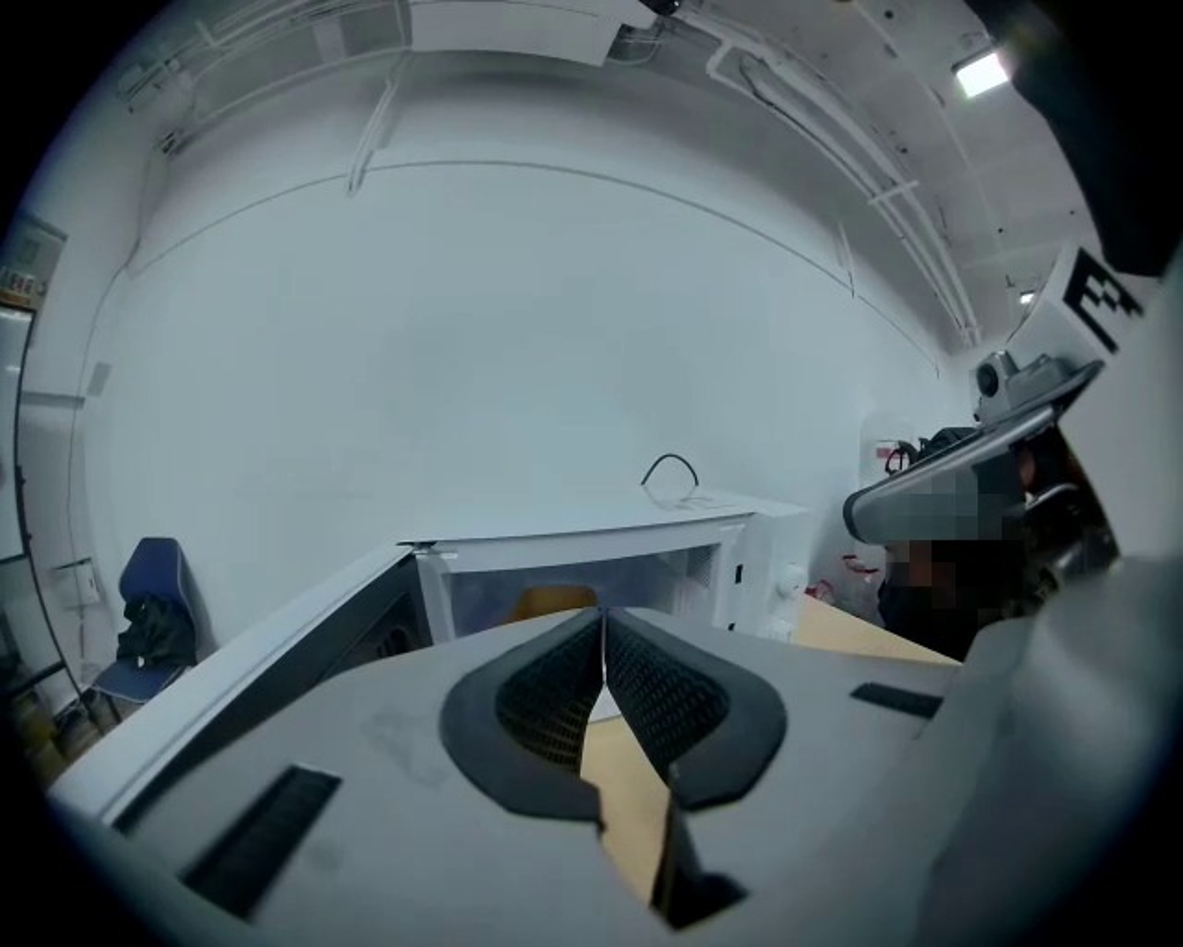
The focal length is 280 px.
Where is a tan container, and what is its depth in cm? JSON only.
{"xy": [549, 602], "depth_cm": 40.0}
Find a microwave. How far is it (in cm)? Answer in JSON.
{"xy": [609, 542], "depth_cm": 23.6}
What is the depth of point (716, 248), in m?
0.887
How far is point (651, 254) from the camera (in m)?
0.809
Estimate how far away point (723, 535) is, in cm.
27.1
